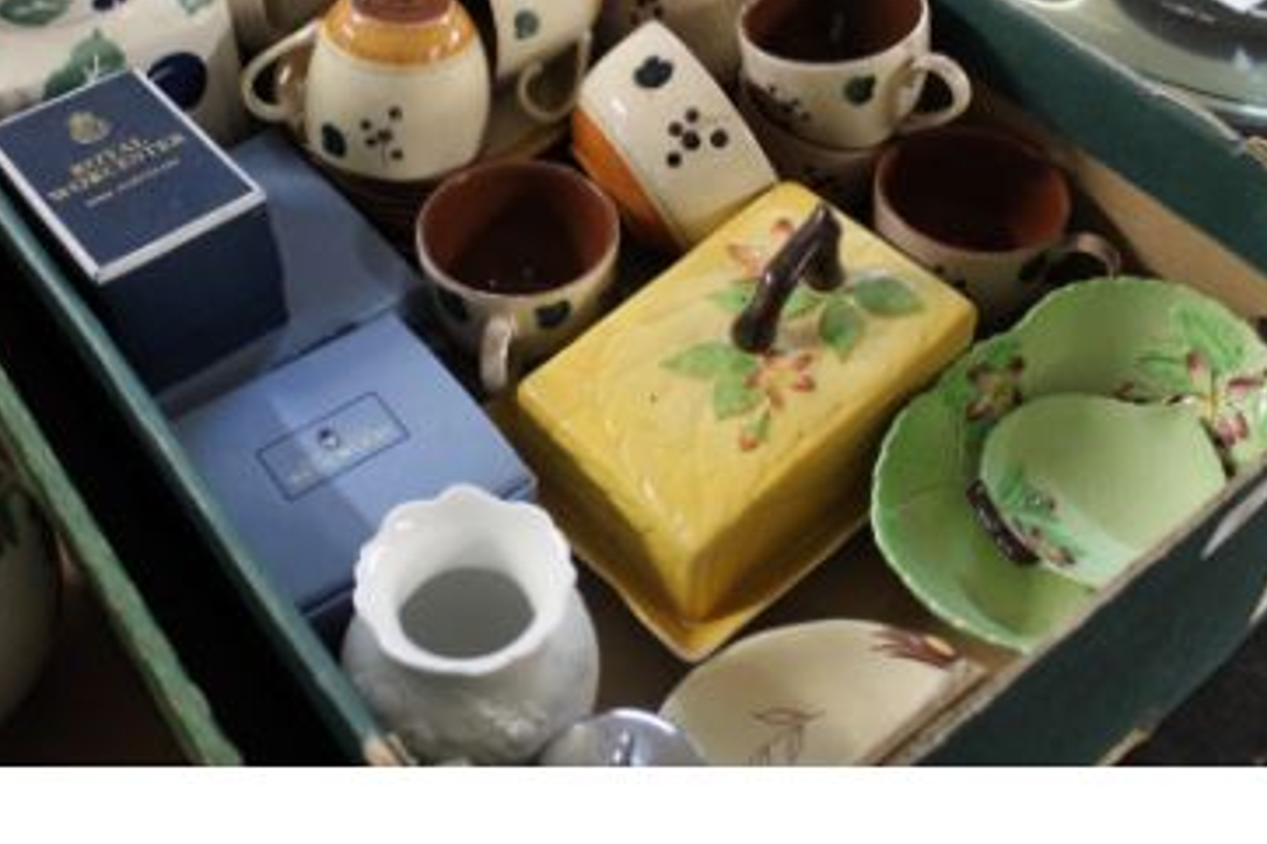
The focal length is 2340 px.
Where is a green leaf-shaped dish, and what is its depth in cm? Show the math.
Location: (1048, 365)
Endpoints: (890, 562), (1226, 309)
Span in pixels = √((1226 - 890)² + (562 - 309)²) = 421 px
Physical span ≈ 16.3 cm
Depth = focal length × physical span / span in pixels = 2340 × 16.3 / 421 = 90.6 cm
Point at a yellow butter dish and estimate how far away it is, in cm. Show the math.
Location: (736, 411)
Endpoints: (596, 569), (883, 243)
Span in pixels = √((883 - 596)² + (569 - 243)²) = 434 px
Physical span ≈ 16.2 cm
Depth = focal length × physical span / span in pixels = 2340 × 16.2 / 434 = 87.3 cm
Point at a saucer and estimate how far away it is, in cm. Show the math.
Location: (817, 695)
Endpoints: (663, 716), (981, 670)
Span in pixels = √((981 - 663)² + (716 - 670)²) = 321 px
Physical span ≈ 11.8 cm
Depth = focal length × physical span / span in pixels = 2340 × 11.8 / 321 = 86.0 cm
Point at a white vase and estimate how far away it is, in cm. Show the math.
Location: (470, 628)
Endpoints: (432, 502), (512, 761)
Span in pixels = √((512 - 432)² + (761 - 502)²) = 271 px
Physical span ≈ 9.0 cm
Depth = focal length × physical span / span in pixels = 2340 × 9.0 / 271 = 77.7 cm
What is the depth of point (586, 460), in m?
0.860
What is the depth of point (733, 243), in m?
0.920
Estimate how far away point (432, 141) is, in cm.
93.8
